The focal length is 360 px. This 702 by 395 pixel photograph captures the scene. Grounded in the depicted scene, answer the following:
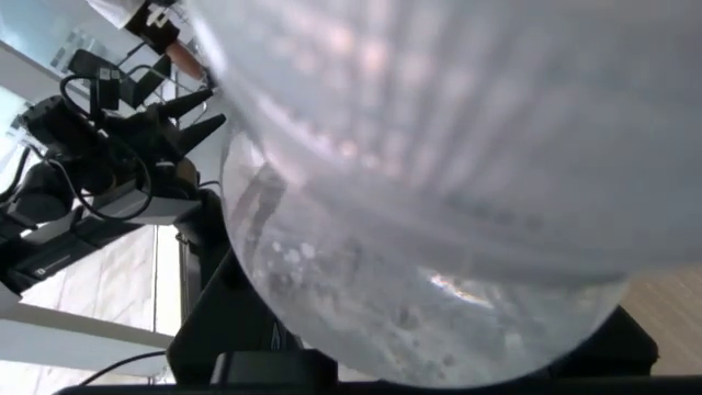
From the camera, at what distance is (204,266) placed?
22.48 inches

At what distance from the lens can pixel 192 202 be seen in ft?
1.73

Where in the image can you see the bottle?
(461, 165)

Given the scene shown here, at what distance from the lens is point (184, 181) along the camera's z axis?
20.41 inches

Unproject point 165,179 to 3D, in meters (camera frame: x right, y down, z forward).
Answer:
(-0.259, -0.023, 0.502)

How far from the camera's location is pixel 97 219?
0.48 meters

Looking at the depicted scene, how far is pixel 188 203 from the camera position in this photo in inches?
20.56

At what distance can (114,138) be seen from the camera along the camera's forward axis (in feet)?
1.53

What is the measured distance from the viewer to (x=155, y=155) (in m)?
0.49

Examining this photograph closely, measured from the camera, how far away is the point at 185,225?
546 millimetres
